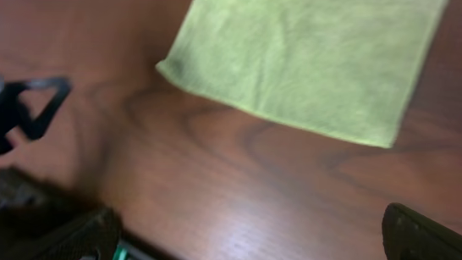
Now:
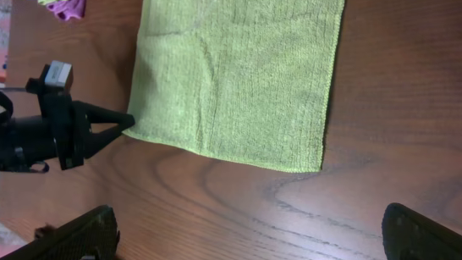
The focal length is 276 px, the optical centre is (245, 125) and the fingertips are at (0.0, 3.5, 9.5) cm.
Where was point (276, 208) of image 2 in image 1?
[331, 179]
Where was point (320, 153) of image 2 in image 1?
[396, 131]
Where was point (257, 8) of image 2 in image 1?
out of view
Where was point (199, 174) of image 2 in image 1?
[244, 135]
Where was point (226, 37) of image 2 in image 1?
[309, 7]
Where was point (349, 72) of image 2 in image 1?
[437, 63]
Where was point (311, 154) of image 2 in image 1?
[387, 130]
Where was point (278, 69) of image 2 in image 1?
[363, 48]
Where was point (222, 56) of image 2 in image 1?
[300, 24]
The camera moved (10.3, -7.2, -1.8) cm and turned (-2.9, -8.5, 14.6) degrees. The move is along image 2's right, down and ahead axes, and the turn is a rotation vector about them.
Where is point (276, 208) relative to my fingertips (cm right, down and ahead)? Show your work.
Same point in image 1: (331, 179)
Lens distortion: small
Corrected for the turn = (331, 179) rotated by (2.9, 8.5, -14.6) degrees = (387, 138)
Shift in x = 387 − 276 = 111 px
Pixels from centre = 387 − 245 = 142 px
Depth = (focal length × move right − pixels from centre × move ahead) ÷ shift = (276 × 10.3 − 142 × (-1.8)) ÷ 111 = (2842.8 − (-255.6)) ÷ 111 = 3098.4 ÷ 111 = 27.9 cm
Right of the camera = (x − centre x) × depth ÷ focal length = (276 − 245) × 27.9 ÷ 276 = 3.1 cm
Down from the camera = (y − centre y) × depth ÷ focal length = (208 − 125) × 27.9 ÷ 276 = 8.4 cm
Offset = (right, down, depth) − fingertips = (3.1, 8.4, 27.9) − (0.0, 3.5, 9.5) = (3.1, 4.9, 18.4) cm
Between the fingers? no
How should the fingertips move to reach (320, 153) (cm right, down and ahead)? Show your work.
Same point in image 1: (396, 131)
Lens distortion: small
Corrected for the turn = (396, 131) rotated by (2.9, 8.5, -14.6) degrees = (449, 69)
Shift in x = 449 − 320 = 129 px
Pixels from centre = 449 − 245 = 204 px
Depth = (focal length × move right − pixels from centre × move ahead) ÷ shift = (276 × 10.3 − 204 × (-1.8)) ÷ 129 = (2842.8 − (-367.2)) ÷ 129 = 3210 ÷ 129 = 24.9 cm
Right of the camera = (x − centre x) × depth ÷ focal length = (320 − 245) × 24.9 ÷ 276 = 6.8 cm
Down from the camera = (y − centre y) × depth ÷ focal length = (153 − 125) × 24.9 ÷ 276 = 2.5 cm
Offset = (right, down, depth) − fingertips = (6.8, 2.5, 24.9) − (0.0, 3.5, 9.5) = (6.8, -1.0, 15.4) cm
Between the fingers? no
